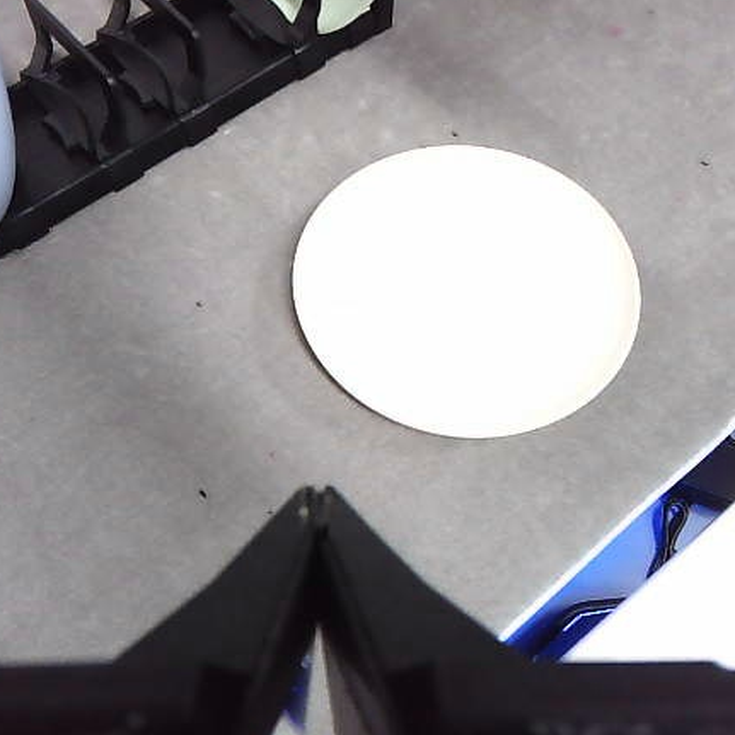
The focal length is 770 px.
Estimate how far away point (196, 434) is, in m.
0.444
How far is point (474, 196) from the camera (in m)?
0.508
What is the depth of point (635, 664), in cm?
5.8
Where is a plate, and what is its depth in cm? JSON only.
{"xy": [468, 287], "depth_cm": 47.6}
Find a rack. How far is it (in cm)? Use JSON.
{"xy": [111, 111], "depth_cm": 49.4}
